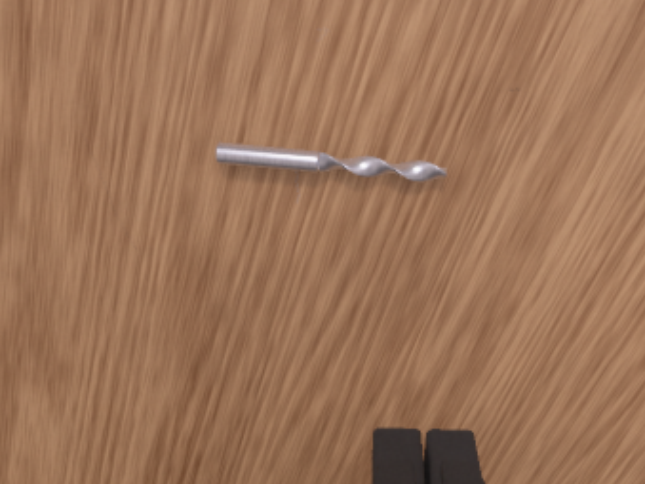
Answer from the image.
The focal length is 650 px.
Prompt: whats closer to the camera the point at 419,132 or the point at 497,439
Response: the point at 419,132

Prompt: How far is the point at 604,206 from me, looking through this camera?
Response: approx. 17.6 cm

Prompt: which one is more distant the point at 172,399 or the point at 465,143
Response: the point at 172,399

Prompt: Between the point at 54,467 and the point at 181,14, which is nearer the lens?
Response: the point at 181,14

